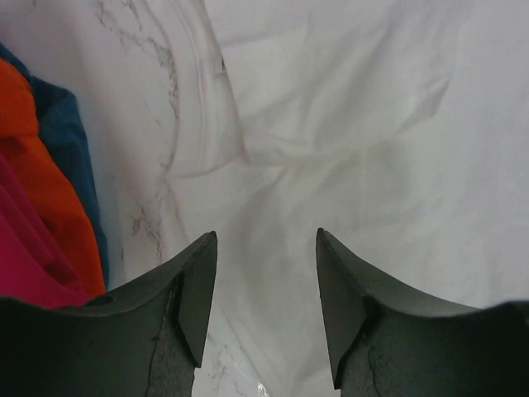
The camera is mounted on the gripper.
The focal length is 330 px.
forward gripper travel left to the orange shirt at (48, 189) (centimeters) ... 4.0
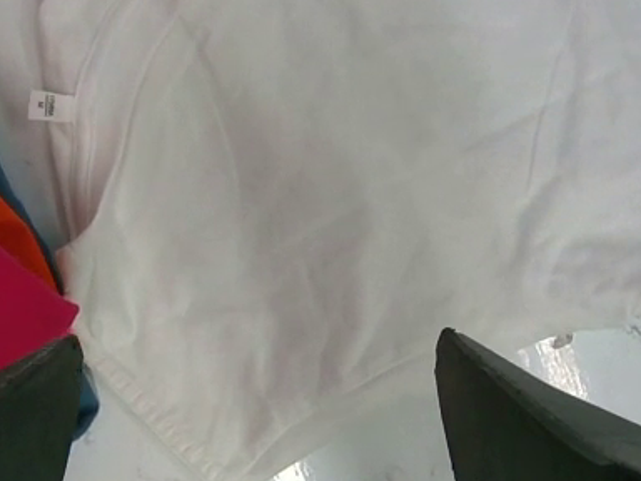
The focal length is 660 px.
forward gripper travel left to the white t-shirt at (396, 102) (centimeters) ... 17.6
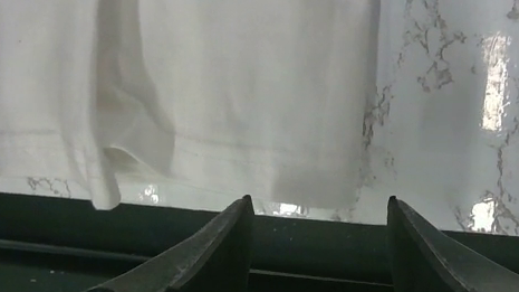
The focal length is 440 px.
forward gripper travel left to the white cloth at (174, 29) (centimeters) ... 7.1
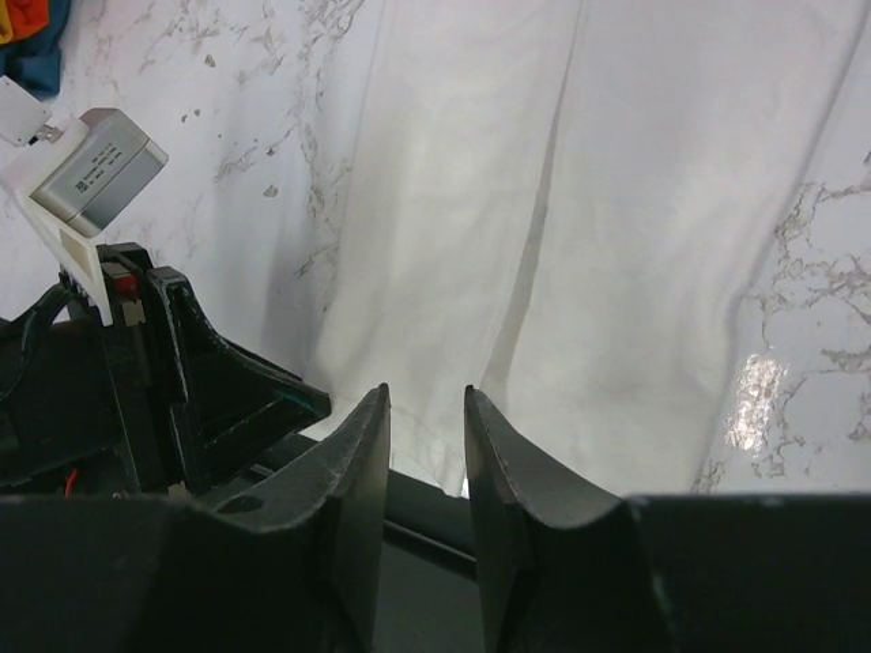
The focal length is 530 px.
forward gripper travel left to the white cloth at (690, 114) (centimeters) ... 13.9
